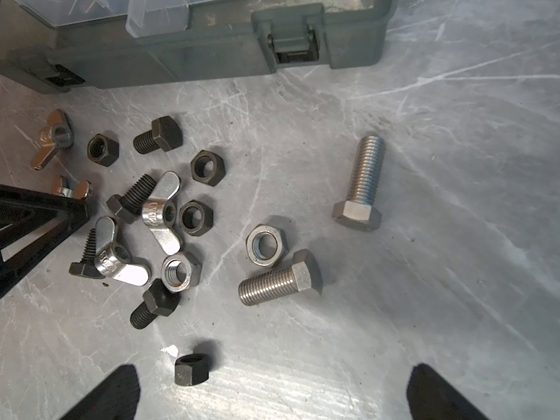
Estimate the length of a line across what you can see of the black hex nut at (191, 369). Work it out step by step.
True span ≈ 2.1 cm
Edges: (174, 369), (209, 369)
Span in pixels = 209 - 174 = 35 px
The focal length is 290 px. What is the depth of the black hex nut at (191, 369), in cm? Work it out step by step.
Distance = focal length · true span / span in pixels = 290 · 2.1 / 35 = 17.4 cm
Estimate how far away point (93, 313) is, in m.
0.224
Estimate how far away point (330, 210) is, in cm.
18.2
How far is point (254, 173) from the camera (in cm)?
20.0
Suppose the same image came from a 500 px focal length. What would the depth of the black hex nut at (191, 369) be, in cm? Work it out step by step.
Distance = focal length · true span / span in pixels = 500 · 2.1 / 35 = 30.0 cm
